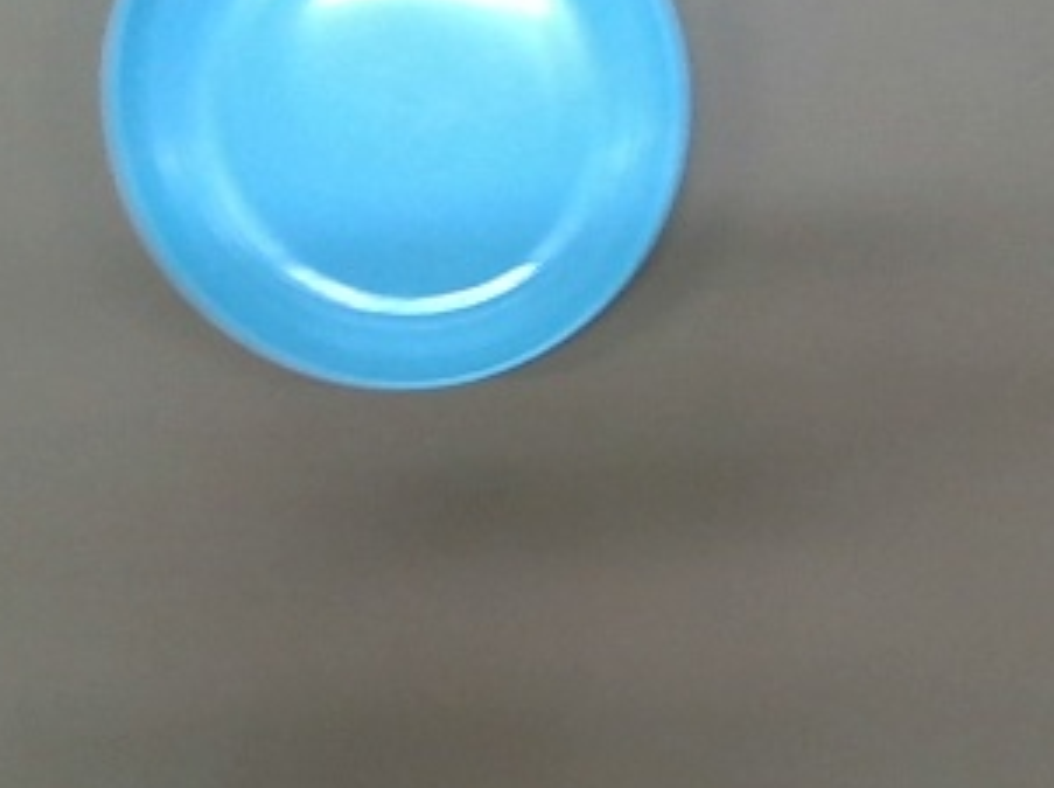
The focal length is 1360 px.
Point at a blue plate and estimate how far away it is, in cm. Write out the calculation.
Pixel: (393, 54)
Edge pixels: (106, 96), (688, 96)
Span in the image = 688 − 106 = 582 px
Real span ≈ 20.0 cm
Distance = focal length × real span ÷ span in the image = 1360 × 20.0 ÷ 582 = 46.7 cm
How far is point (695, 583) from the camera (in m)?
0.536
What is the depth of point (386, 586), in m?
0.533
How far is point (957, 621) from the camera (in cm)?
54.3
